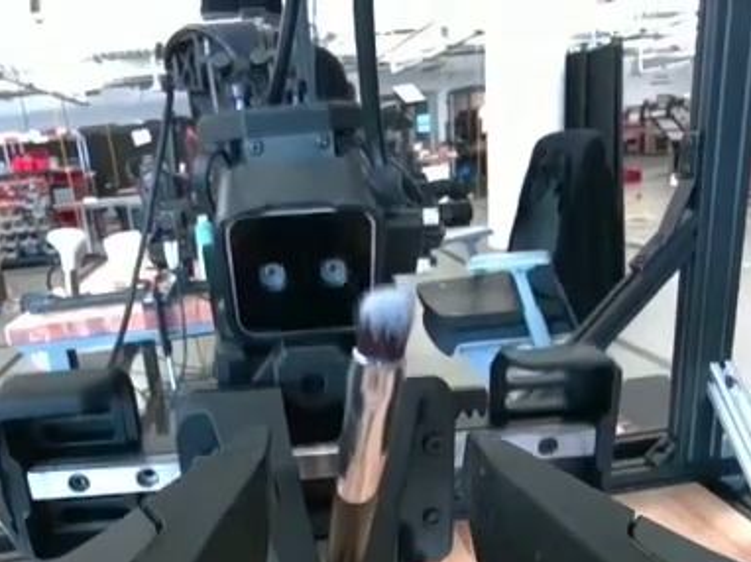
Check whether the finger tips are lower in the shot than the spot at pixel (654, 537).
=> No.
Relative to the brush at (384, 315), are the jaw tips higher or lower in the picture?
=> Lower.
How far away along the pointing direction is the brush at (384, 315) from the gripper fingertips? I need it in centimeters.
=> Roughly 2.0 centimeters.
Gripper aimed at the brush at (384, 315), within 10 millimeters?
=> no
